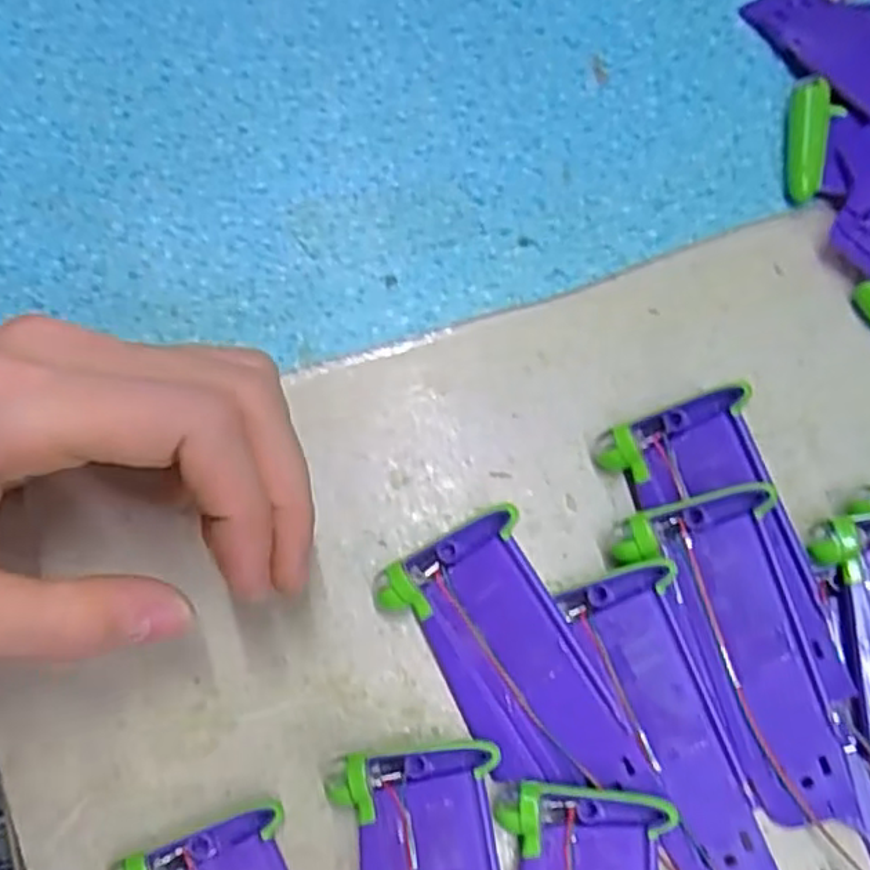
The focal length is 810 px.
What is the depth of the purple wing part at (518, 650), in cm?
21.6
